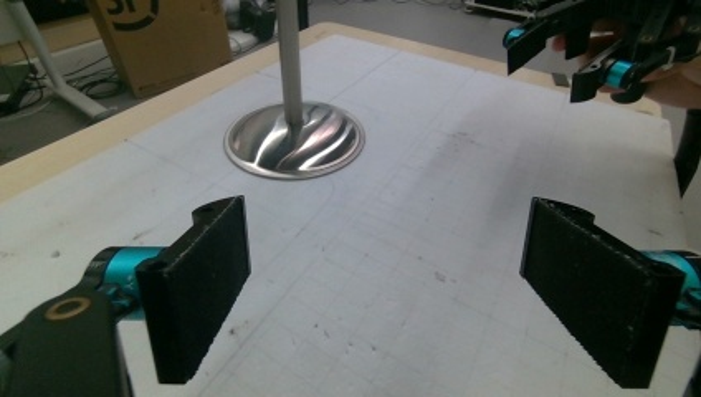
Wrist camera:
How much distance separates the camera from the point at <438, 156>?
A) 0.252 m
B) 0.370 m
B
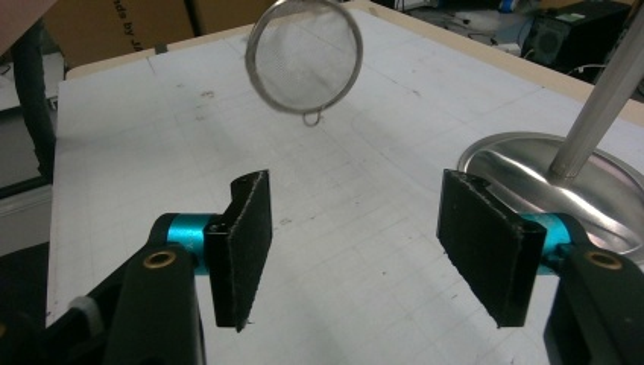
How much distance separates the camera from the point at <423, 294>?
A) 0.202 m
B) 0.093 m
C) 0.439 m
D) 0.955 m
A
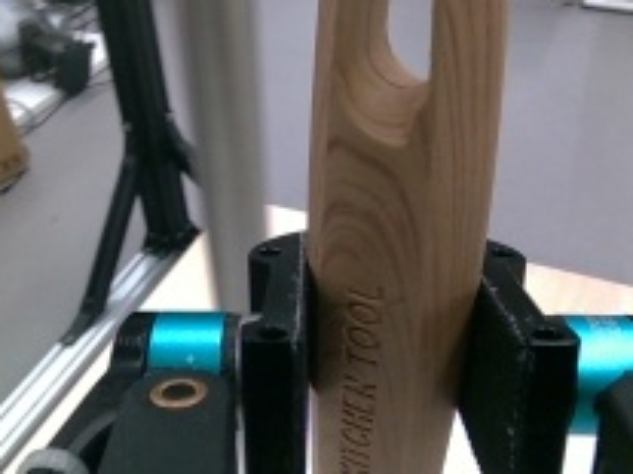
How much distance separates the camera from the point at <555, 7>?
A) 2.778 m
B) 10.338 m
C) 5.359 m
A
